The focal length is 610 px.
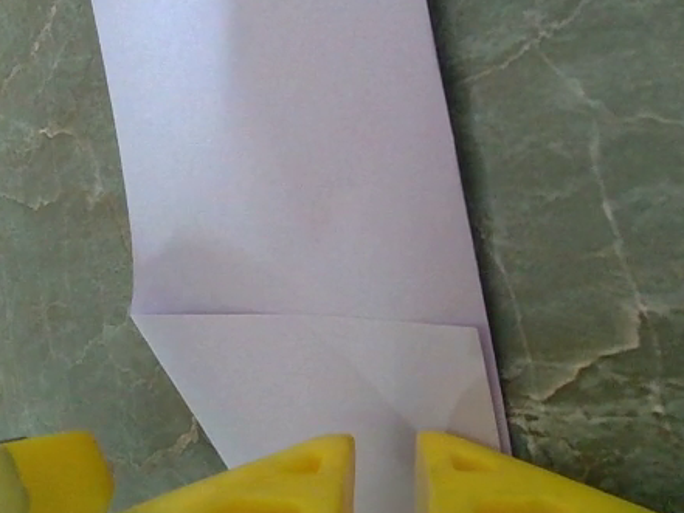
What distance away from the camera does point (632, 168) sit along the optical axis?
67 mm

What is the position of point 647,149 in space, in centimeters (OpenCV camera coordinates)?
(3.4, -1.2, 6.5)

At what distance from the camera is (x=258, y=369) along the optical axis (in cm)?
12.3

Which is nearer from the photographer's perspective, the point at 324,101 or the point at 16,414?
the point at 324,101

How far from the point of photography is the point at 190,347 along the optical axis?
0.464 feet

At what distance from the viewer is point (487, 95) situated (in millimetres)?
79

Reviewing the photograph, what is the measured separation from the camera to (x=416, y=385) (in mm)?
94

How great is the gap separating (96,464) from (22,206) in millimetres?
110

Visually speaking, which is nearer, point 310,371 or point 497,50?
point 497,50

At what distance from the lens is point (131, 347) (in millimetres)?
164

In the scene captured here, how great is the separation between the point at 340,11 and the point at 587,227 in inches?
2.06

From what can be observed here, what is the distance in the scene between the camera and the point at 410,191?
0.296ft

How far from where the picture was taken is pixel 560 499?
69mm

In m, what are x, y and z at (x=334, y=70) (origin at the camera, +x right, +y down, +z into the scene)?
(-0.001, -0.030, 0.098)

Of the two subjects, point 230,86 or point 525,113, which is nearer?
point 525,113
